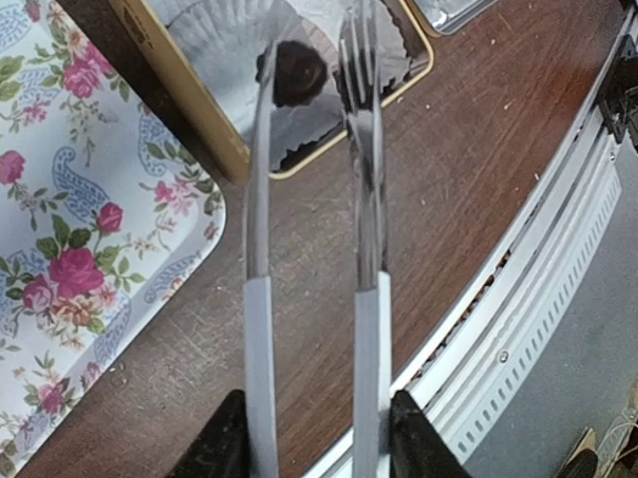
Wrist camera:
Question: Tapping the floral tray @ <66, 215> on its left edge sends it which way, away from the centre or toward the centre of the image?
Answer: Toward the centre

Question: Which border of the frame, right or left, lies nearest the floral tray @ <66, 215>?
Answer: Left

